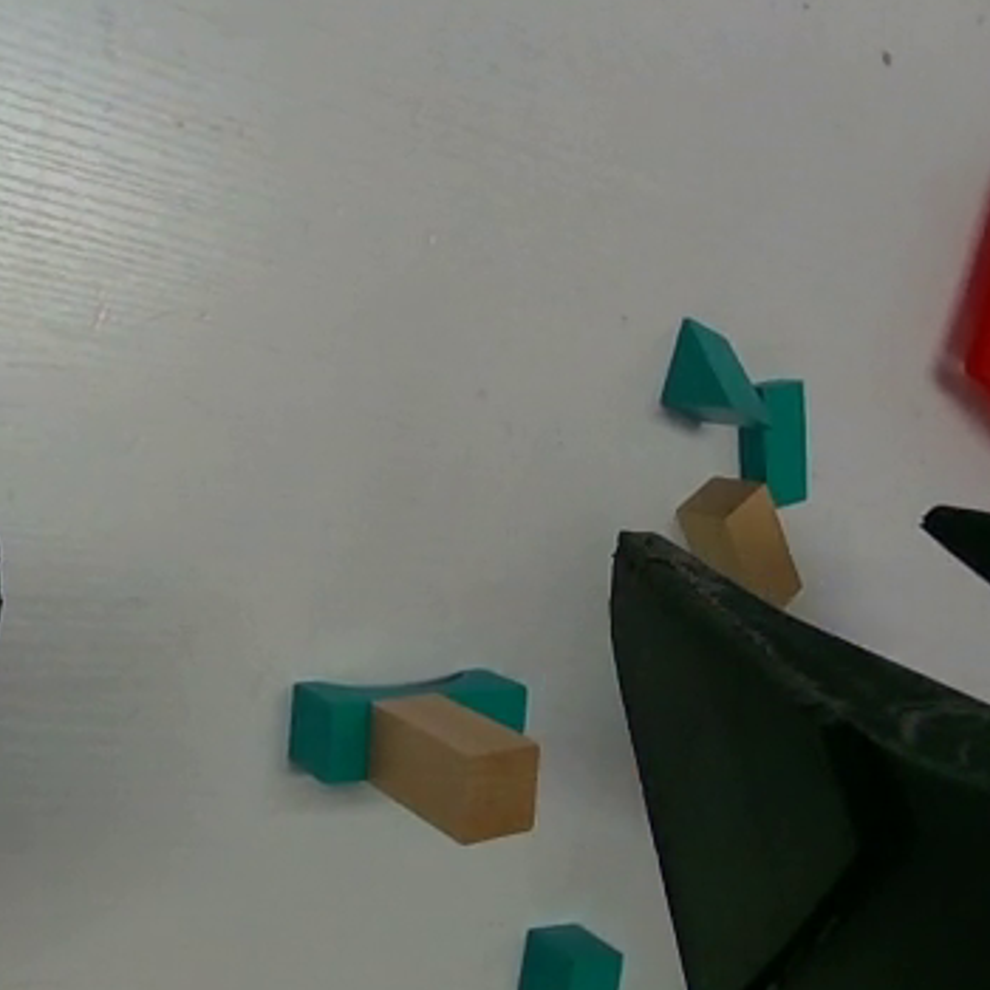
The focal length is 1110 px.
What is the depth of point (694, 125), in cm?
41.7
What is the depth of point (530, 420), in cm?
38.8
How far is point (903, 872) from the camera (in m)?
0.071
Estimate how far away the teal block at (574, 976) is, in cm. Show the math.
Actual size: about 3.5 cm
Edge pixels: (520, 969), (618, 983)
Size in pixels = sqrt((618 - 520)^2 + (983 - 969)^2) = 99 px
Distance from the camera = focal length * actual size / size in pixels = 1110 * 3.5 / 99 = 39.2 cm
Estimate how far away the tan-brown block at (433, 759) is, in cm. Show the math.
Actual size: about 5.3 cm
Edge pixels: (371, 728), (533, 809)
Size in pixels = sqrt((533 - 371)^2 + (809 - 728)^2) = 181 px
Distance from the camera = focal length * actual size / size in pixels = 1110 * 5.3 / 181 = 32.5 cm
